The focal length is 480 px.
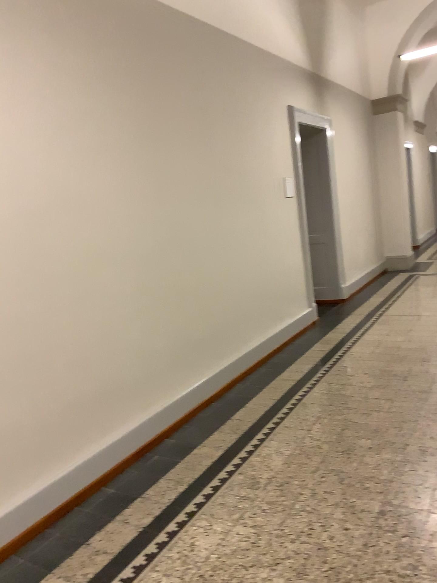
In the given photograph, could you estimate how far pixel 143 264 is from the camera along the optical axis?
321 cm

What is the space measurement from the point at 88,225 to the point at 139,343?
0.84 metres

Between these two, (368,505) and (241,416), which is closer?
(368,505)

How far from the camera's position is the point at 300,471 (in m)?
2.68

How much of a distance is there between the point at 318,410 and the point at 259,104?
297cm

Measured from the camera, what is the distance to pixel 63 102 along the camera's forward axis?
268cm

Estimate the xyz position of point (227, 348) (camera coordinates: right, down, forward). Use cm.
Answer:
(9, 53, 408)

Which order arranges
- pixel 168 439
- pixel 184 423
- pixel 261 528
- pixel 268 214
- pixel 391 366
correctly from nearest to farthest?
pixel 261 528 → pixel 168 439 → pixel 184 423 → pixel 391 366 → pixel 268 214

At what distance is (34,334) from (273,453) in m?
1.55

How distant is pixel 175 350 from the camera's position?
137 inches

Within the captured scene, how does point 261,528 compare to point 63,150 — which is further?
point 63,150

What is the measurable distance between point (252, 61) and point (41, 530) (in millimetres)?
4223

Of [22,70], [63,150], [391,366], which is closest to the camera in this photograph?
[22,70]

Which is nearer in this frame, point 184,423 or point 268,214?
point 184,423

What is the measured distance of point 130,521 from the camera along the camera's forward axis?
94.8 inches

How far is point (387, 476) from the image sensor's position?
8.28 feet

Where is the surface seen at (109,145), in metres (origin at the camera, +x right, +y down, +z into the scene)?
(-0.67, -0.86, 2.97)

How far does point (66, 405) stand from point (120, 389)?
1.40 ft

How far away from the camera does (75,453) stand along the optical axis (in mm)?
2658

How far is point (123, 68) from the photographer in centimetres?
309

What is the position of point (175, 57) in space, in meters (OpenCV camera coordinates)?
(-0.31, -1.69, 3.57)

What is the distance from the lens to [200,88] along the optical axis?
3.84 meters

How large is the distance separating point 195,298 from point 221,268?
1.44 ft
